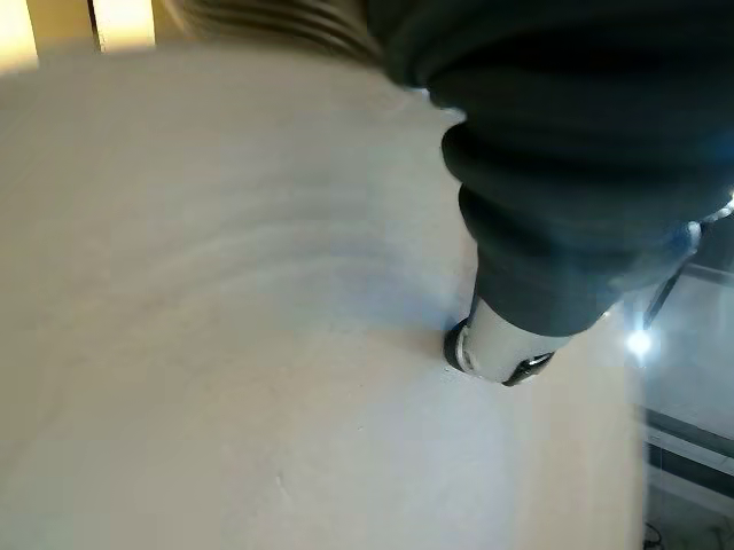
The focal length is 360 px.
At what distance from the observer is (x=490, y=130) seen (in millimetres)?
58

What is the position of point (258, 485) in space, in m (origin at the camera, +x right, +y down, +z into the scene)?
(-0.041, 0.067, 0.126)

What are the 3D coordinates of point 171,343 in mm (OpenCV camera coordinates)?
(-73, 17, 130)

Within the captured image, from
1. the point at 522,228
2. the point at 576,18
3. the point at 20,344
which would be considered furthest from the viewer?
the point at 20,344

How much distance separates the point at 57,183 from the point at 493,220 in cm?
14.6

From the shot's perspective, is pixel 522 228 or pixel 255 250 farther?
pixel 255 250

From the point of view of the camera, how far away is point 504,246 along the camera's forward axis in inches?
2.67

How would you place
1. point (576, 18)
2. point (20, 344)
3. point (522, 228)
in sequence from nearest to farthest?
point (576, 18) → point (522, 228) → point (20, 344)

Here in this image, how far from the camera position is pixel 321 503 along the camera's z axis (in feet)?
0.417

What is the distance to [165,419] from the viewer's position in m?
0.126

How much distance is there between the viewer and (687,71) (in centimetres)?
4.1

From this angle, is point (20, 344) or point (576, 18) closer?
point (576, 18)

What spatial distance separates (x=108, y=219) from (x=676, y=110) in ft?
0.514

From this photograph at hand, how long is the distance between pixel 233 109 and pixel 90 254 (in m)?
0.075

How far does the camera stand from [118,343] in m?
0.126

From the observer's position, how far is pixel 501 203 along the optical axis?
6.3cm

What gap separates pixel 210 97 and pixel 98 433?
0.416ft

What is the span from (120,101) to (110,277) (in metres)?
0.065

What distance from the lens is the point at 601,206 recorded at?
5.3 centimetres

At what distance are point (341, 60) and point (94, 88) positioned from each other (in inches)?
3.54

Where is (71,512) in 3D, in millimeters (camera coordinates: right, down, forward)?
(-97, 70, 115)

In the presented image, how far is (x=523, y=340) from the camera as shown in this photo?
8.9 centimetres

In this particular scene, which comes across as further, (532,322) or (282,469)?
(282,469)
